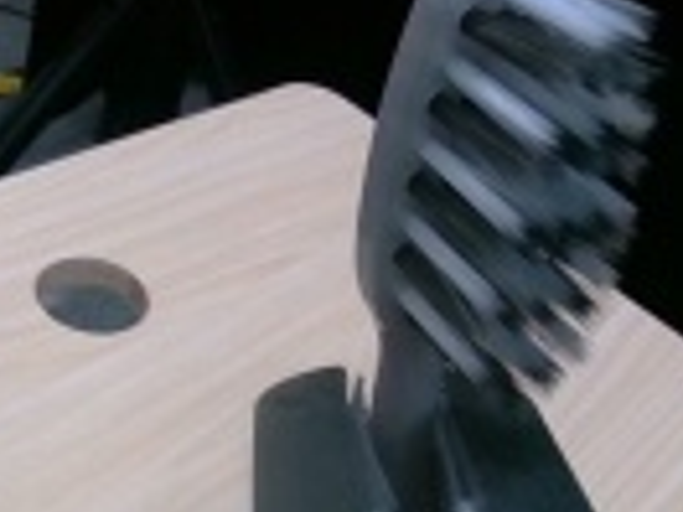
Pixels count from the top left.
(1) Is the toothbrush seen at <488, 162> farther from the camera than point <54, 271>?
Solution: no
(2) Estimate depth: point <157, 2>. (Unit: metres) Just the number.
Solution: 1.550
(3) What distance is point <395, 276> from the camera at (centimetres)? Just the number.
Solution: 9.4
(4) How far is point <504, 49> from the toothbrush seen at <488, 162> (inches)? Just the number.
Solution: 0.3
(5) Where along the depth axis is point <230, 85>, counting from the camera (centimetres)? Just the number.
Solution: 150.5
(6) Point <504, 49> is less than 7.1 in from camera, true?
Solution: yes
